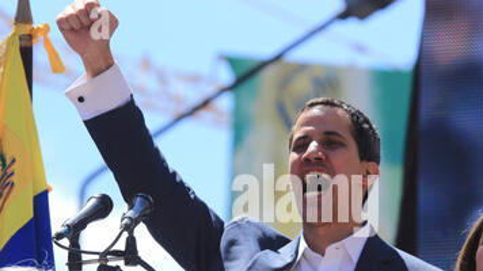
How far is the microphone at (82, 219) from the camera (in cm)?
491.0
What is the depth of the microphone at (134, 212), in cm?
494.1
